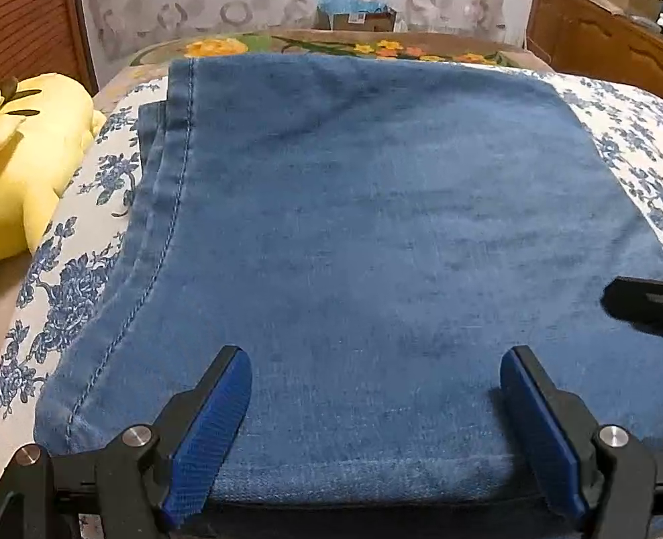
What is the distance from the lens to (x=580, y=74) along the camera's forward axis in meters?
1.502

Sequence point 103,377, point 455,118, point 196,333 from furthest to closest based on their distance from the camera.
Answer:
1. point 455,118
2. point 196,333
3. point 103,377

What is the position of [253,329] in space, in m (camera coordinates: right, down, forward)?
(-0.026, 0.020, 0.133)

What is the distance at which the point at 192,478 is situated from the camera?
0.074 meters

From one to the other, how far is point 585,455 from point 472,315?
0.073 metres

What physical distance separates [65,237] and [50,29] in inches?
36.99

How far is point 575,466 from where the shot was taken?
0.205ft

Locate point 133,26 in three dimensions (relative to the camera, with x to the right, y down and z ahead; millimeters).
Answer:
(-1004, -1160, 1617)

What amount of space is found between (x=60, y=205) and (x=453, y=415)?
10.17 inches

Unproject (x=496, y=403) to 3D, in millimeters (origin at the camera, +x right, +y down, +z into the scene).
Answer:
(45, 38, 106)

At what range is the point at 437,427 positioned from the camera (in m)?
0.103

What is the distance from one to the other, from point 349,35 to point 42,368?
1.376m

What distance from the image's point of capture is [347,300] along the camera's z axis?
14.0cm

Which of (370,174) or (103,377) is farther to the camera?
(370,174)

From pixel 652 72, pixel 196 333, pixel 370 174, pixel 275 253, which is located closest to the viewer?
pixel 196 333

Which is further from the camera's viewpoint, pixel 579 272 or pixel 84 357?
pixel 579 272

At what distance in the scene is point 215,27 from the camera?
1.691 m

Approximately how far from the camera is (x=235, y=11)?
5.417 ft

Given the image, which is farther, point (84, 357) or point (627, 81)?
point (627, 81)

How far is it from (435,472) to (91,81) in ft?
4.300

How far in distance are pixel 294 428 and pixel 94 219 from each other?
18.8 cm

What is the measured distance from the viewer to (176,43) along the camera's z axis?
3.740 feet

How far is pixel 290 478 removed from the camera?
9.3 centimetres
